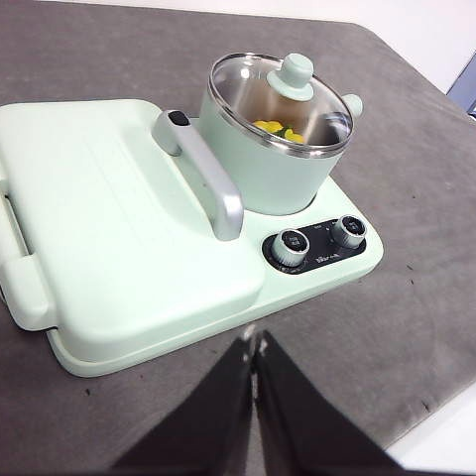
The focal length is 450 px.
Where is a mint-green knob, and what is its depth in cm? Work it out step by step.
Pixel: (292, 78)
Opposite edges: (267, 76), (311, 76)
Size in the image = 311 − 267 = 44 px
Physical size ≈ 4.4 cm
Distance = focal length × physical size / size in the image = 450 × 4.4 / 44 = 45.0 cm
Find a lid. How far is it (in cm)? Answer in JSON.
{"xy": [270, 96], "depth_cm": 45.5}
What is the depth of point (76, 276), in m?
0.315
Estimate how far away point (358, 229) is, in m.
0.479
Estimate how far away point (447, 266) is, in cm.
61.1
